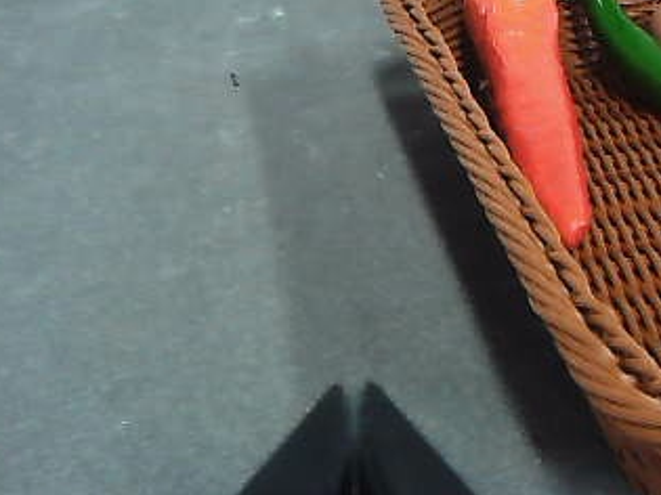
**Question:** Work out how far the red-orange carrot seen at x=534, y=87 is from the camera's viewpoint. I need it in centimeters. Leave out the unit.
**Answer:** 35.6

**Question:** Which is further into the scene, the spot at x=498, y=401 or the spot at x=286, y=105?
**Answer:** spot at x=286, y=105

**Question:** From this vantage point, how far off is the spot at x=443, y=9 (centimeters)? Leave out the unit.
**Answer:** 41.9

**Question:** Which is nearer to the camera, would you say: the spot at x=275, y=170 or the spot at x=359, y=359?
**Answer:** spot at x=359, y=359

**Question:** What is the depth value of the spot at x=448, y=324 (centimeters)? Leave out the unit.
**Answer:** 32.3

**Question:** please estimate depth for the spot at x=513, y=231
I need it in centimeters. Leave out the unit.
**Answer:** 25.7

**Question:** How long would a straight line from the spot at x=513, y=231 to the red-orange carrot seen at x=534, y=87 be (centimeters)? Leave out the unit.
**Answer:** 11.7

